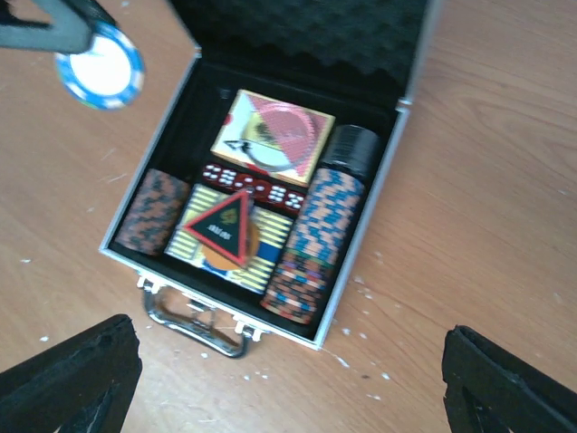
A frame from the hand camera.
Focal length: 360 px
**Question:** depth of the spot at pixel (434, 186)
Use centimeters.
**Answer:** The depth is 30.5 centimeters.

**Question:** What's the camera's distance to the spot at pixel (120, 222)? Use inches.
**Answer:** 12.1 inches from the camera.

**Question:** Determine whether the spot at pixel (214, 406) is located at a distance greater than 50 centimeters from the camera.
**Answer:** nope

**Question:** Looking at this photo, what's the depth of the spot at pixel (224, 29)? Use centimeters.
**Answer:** Maybe 30.6 centimeters.

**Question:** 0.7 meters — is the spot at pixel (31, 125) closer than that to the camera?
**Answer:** yep

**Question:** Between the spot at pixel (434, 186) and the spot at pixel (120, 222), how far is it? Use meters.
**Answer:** Approximately 0.274 meters.

